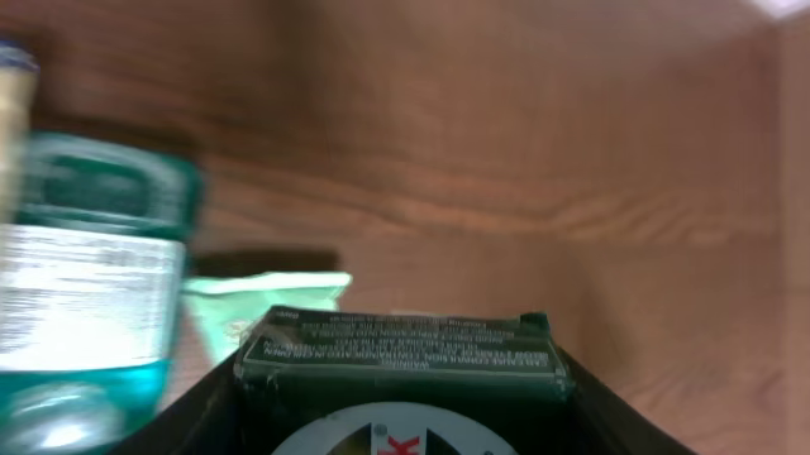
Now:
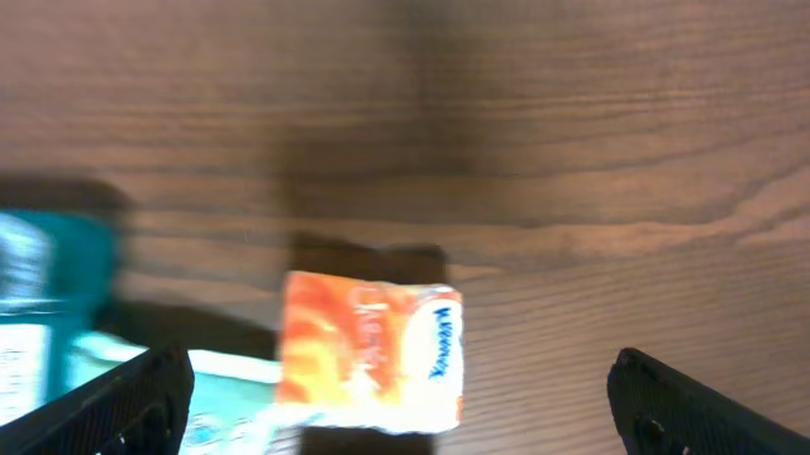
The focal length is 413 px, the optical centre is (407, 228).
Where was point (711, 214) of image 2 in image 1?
[541, 218]
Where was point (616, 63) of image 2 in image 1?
[505, 112]
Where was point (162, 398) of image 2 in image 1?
on the gripper
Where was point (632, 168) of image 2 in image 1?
[503, 181]
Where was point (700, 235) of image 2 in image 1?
[533, 230]
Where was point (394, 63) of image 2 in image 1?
[372, 77]
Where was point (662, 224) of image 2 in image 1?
[514, 219]
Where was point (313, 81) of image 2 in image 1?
[315, 75]
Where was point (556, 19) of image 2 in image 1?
[476, 73]
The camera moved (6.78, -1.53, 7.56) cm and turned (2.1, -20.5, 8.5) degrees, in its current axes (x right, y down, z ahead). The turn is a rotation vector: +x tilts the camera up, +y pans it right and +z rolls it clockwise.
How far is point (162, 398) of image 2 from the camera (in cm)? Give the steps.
In image 1: it moves with the camera, so can't triangulate
Depth by eye ≈ 8.3 cm
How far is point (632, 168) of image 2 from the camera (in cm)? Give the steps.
In image 1: (503, 181)
Lens distortion: small
Without the rotation = (503, 181) rotated by (-2.1, 20.5, -8.5) degrees = (671, 162)
Parallax in x = 671 - 632 = 39 px
Pixels from centre = 671 - 407 = 264 px
Depth = (focal length * move right - pixels from centre * move ahead) / parallax = (413 * 6.78 - 264 * 7.56) / 39 = (2800.14 - 1995.84) / 39 = 804.3 / 39 = 20.6 cm
